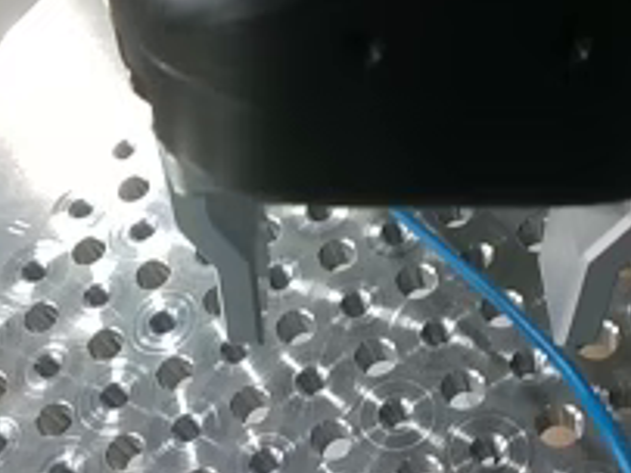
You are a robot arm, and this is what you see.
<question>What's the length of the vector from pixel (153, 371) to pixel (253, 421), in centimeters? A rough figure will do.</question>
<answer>Between pixel (153, 371) and pixel (253, 421), the distance is 3 cm.</answer>
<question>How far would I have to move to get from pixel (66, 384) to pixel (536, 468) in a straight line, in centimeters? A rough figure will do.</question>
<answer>A straight line from pixel (66, 384) to pixel (536, 468) would be 10 cm long.</answer>
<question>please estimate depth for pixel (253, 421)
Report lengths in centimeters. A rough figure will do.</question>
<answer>The camera is separated from pixel (253, 421) by 20 cm.</answer>
